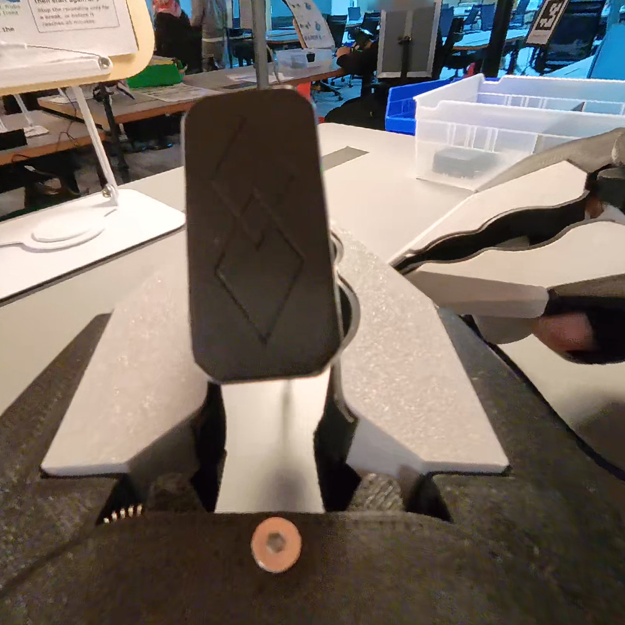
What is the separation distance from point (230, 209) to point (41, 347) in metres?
0.289

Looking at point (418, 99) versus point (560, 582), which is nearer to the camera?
point (560, 582)

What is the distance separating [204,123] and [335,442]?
0.203 ft

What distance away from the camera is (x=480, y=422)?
75 millimetres

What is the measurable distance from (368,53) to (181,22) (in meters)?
2.160

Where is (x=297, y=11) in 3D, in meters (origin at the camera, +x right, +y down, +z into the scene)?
(-0.104, -2.014, 2.516)

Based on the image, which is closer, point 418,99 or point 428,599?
point 428,599

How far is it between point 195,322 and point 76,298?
1.052ft

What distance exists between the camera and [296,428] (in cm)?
23.6

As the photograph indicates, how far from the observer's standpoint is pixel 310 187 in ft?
0.208

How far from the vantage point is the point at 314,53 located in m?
2.348

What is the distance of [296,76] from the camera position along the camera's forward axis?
82.30 inches

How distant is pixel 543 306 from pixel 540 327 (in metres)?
0.020

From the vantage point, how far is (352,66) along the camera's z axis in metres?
2.228

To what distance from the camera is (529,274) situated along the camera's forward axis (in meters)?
0.154

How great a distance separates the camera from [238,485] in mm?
209

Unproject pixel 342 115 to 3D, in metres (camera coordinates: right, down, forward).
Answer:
(0.174, -1.183, 2.349)

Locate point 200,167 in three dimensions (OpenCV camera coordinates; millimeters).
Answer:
(-18, -23, 62)

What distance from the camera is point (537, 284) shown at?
0.151 metres

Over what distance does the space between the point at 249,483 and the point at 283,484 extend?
0.055ft
